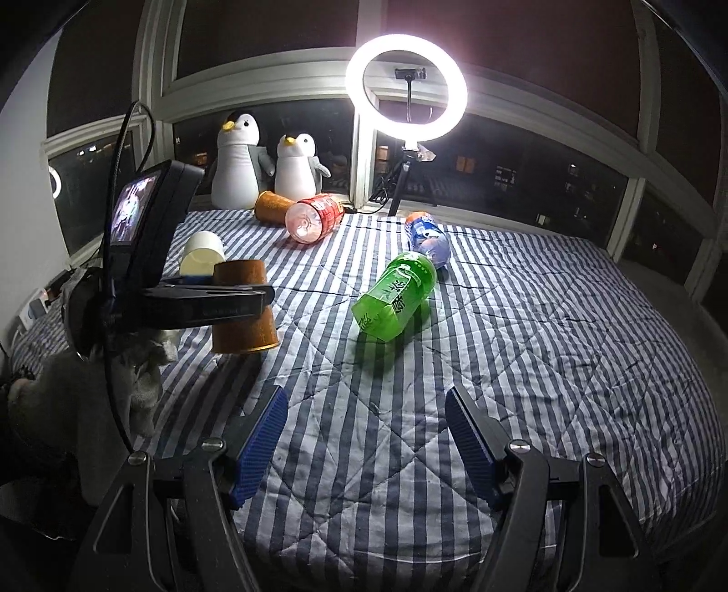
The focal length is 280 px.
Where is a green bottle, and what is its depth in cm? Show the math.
Position in the image: (382, 313)
Opposite edges: (378, 280), (414, 311)
Size in the image = sqrt((414 - 378)^2 + (311 - 280)^2) = 48 px
Physical size ≈ 5.4 cm
Distance from the camera = focal length * physical size / size in the image = 280 * 5.4 / 48 = 31.5 cm
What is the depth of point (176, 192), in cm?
12.1
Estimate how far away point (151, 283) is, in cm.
12.1
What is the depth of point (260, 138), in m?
0.663
